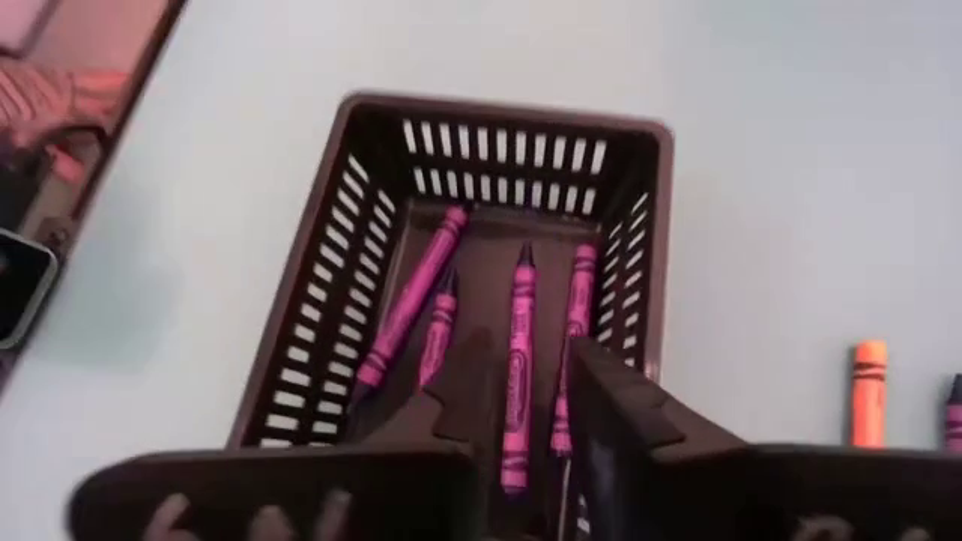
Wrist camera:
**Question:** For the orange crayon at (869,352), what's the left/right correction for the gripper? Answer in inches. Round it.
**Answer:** 5 in right

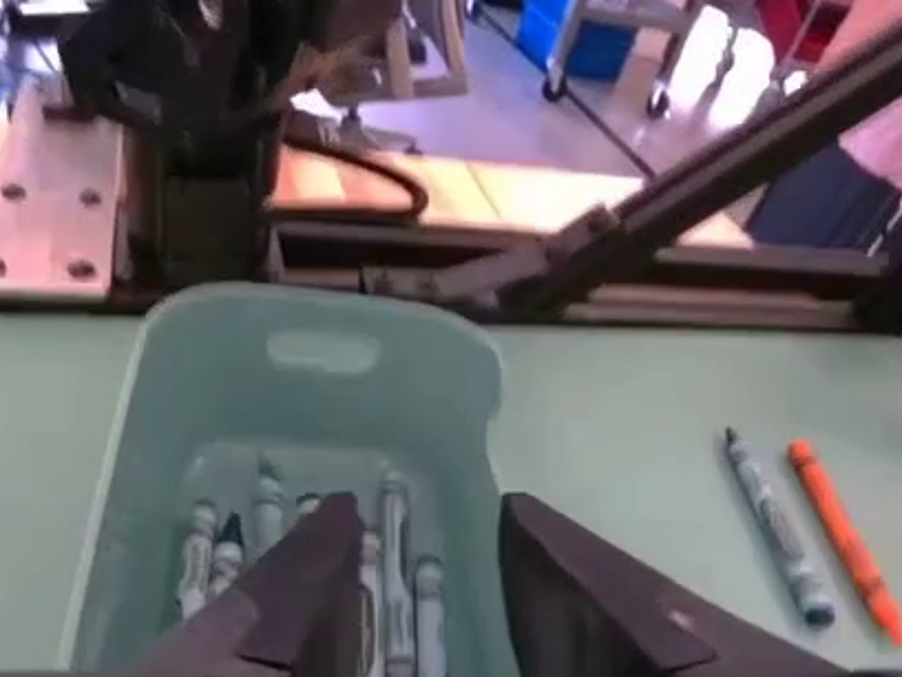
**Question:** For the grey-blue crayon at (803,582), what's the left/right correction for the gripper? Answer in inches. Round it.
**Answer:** 5 in right

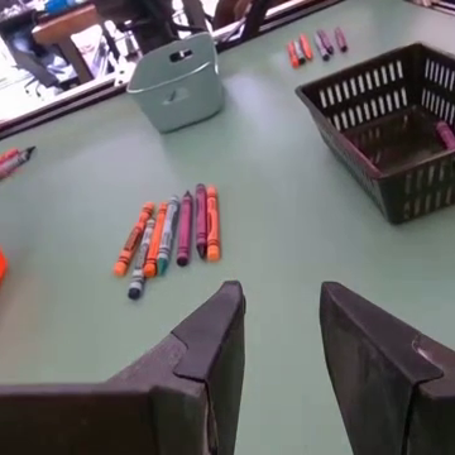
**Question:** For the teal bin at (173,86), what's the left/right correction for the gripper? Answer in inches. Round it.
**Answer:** 3 in left

